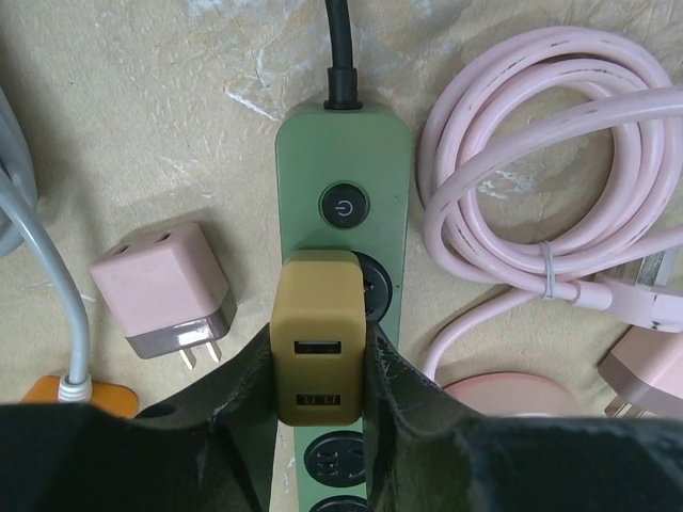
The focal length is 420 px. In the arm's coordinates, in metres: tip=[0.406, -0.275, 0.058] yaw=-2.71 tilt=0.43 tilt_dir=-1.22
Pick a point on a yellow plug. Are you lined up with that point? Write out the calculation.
Yellow plug: at (318, 312)
Spot straight below the gripper: (323, 329)
Gap right in the picture ~ -0.001 m
Gap up in the picture ~ 0.025 m
Picture right, in the arm's axes = (cos(yaw), sin(yaw)) = (cos(-2.71), sin(-2.71)) = (-0.908, -0.418)
Picture up, in the arm's axes = (-sin(yaw), cos(yaw)) = (0.418, -0.908)
Move = gap right * picture right + gap up * picture up = -0.001 * (-0.908, -0.418) + 0.025 * (0.418, -0.908) = (0.011, -0.022) m
New position = tip + move = (0.406, -0.275) + (0.011, -0.022) = (0.417, -0.297) m
Length of the move = sqrt(0.011**2 + (-0.022)**2) = 0.025 m
Lined up (within 0.02 m)? 0.025 >= 0.02, so no
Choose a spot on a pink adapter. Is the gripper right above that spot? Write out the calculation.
Pink adapter: at (162, 283)
Spot straight below the gripper: (323, 329)
Gap right in the picture ~ -0.061 m
Gap up in the picture ~ 0.011 m
Picture right, in the arm's axes = (cos(yaw), sin(yaw)) = (cos(-2.71), sin(-2.71)) = (-0.908, -0.418)
Picture up, in the arm's axes = (-sin(yaw), cos(yaw)) = (0.418, -0.908)
Move = gap right * picture right + gap up * picture up = -0.061 * (-0.908, -0.418) + 0.011 * (0.418, -0.908) = (0.060, 0.016) m
New position = tip + move = (0.406, -0.275) + (0.060, 0.016) = (0.466, -0.259) m
Length of the move = sqrt(0.060**2 + 0.016**2) = 0.062 m
Lined up (within 0.02 m)? 0.062 >= 0.02, so no
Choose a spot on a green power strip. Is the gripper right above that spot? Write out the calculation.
Green power strip: at (345, 160)
Spot straight below the gripper: (323, 329)
Gap right in the picture ~ 0.008 m
Gap up in the picture ~ 0.057 m
Picture right, in the arm's axes = (cos(yaw), sin(yaw)) = (cos(-2.71), sin(-2.71)) = (-0.908, -0.418)
Picture up, in the arm's axes = (-sin(yaw), cos(yaw)) = (0.418, -0.908)
Move = gap right * picture right + gap up * picture up = 0.008 * (-0.908, -0.418) + 0.057 * (0.418, -0.908) = (0.017, -0.055) m
New position = tip + move = (0.406, -0.275) + (0.017, -0.055) = (0.423, -0.330) m
Length of the move = sqrt(0.017**2 + (-0.055)**2) = 0.058 m
Lined up (within 0.02 m)? 0.058 >= 0.02, so no
